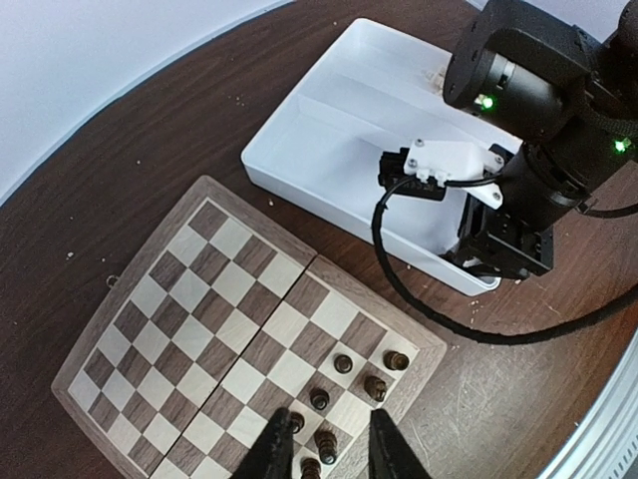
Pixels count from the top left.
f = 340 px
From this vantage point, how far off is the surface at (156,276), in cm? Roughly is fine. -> About 29 centimetres from the camera.
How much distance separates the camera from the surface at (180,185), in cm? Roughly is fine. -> 34 centimetres.
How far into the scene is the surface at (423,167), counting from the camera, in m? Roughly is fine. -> Looks like 0.23 metres.
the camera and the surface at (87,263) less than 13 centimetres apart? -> no
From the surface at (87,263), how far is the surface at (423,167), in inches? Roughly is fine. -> roughly 14 inches
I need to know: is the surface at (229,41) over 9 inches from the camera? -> yes
